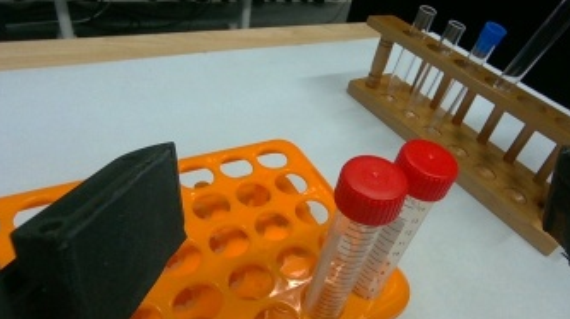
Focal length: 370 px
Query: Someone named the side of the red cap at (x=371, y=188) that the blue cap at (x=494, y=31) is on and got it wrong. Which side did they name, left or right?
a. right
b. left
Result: b.
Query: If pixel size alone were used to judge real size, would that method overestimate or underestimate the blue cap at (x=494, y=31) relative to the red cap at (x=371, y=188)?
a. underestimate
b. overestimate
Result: a.
